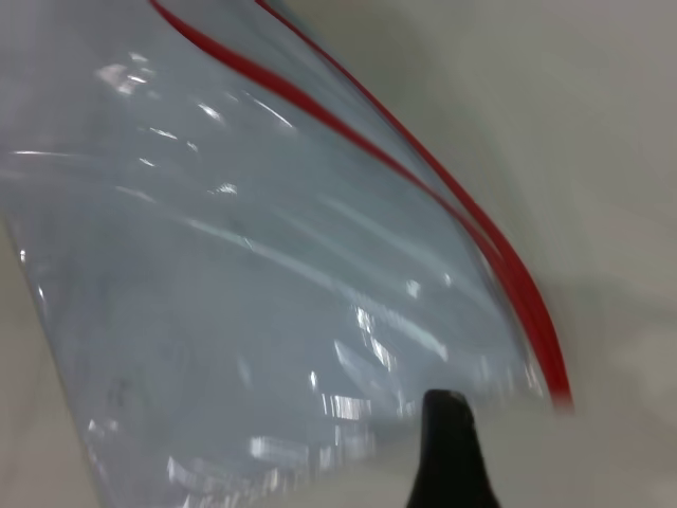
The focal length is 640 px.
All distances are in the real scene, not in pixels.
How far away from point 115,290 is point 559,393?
22.1cm

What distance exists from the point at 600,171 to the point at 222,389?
210 millimetres

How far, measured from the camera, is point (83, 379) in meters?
0.319

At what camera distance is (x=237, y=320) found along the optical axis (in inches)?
12.32

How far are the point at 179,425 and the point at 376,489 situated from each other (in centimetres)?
9.8

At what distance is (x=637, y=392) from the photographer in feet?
0.989

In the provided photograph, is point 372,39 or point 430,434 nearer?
point 430,434

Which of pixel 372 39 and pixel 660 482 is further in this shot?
pixel 372 39

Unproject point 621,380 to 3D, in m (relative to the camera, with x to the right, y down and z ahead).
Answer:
(0.134, 0.056, 0.303)

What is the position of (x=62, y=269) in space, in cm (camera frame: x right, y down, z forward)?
(-13.6, 0.5, 32.8)

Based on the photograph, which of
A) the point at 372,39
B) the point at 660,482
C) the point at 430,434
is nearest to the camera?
the point at 430,434

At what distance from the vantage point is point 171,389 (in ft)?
1.029

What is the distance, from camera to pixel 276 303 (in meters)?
0.312

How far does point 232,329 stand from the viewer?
31.3 cm

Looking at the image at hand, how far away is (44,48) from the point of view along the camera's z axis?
13.65 inches

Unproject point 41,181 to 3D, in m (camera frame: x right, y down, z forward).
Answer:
(-0.150, -0.040, 0.334)

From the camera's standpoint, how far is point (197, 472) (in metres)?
0.306

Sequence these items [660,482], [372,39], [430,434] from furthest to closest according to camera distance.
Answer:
[372,39], [660,482], [430,434]

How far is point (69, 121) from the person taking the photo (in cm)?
33.9

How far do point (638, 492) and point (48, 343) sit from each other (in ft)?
0.959

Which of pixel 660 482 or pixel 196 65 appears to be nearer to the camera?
pixel 660 482

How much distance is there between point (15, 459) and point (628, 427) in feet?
0.979
